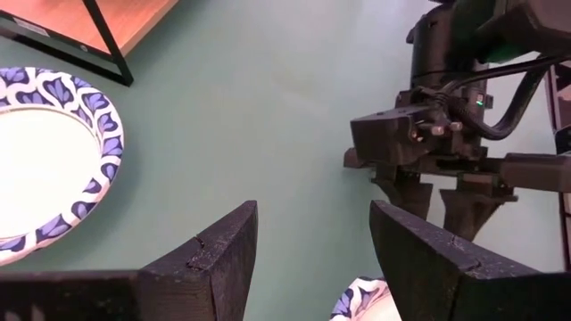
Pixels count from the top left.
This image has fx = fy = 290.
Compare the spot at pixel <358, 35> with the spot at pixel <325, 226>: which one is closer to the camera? The spot at pixel <325, 226>.
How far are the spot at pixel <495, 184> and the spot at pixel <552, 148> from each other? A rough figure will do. ~0.29 m.
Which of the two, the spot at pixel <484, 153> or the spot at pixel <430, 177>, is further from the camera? The spot at pixel <430, 177>.
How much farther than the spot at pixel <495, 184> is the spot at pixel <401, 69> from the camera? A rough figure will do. ~0.22 m.
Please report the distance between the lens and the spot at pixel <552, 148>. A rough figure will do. ~0.39 m.
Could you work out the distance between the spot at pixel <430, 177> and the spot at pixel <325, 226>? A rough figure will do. ~0.14 m.
